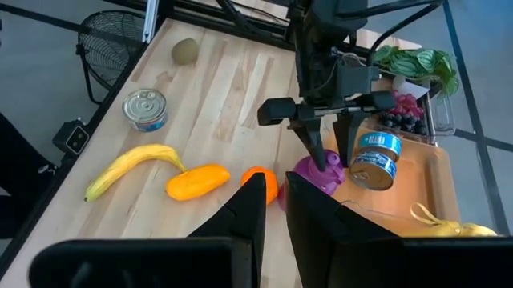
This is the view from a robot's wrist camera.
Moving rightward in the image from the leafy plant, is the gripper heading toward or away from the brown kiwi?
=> away from
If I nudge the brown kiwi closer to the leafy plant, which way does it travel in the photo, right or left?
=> right
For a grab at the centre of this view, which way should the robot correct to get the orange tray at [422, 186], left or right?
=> right
